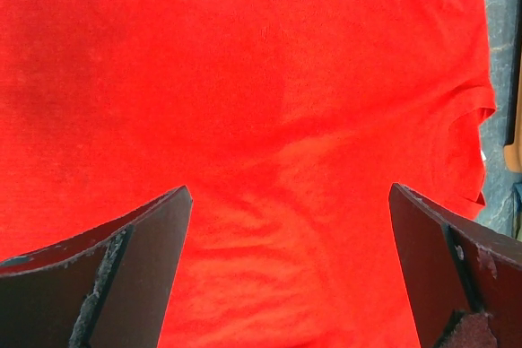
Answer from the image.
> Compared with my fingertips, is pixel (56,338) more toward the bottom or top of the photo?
bottom
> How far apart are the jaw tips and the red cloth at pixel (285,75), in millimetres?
155 millimetres
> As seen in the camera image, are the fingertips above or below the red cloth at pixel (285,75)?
below
